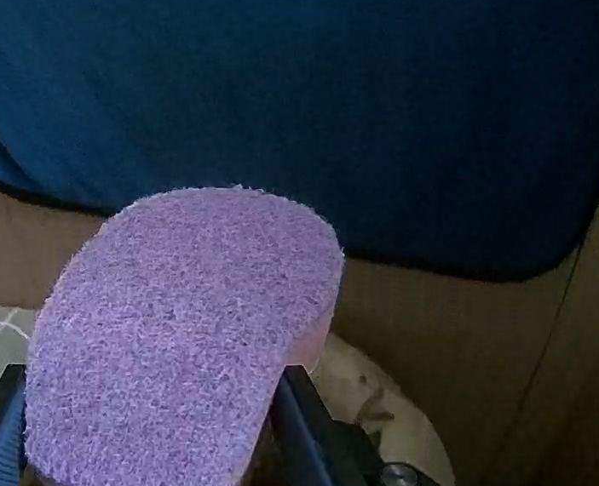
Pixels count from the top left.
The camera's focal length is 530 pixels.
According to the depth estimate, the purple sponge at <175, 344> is 0.107 meters from the camera.
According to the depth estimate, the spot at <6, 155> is 0.267 meters from the camera.
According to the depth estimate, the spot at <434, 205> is 0.267 meters from the camera.
